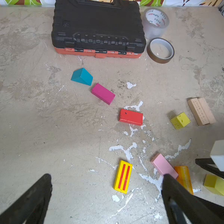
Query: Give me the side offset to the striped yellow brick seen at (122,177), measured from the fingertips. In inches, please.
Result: 1.5 in right
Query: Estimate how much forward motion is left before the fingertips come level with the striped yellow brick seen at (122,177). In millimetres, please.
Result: approximately 124 mm
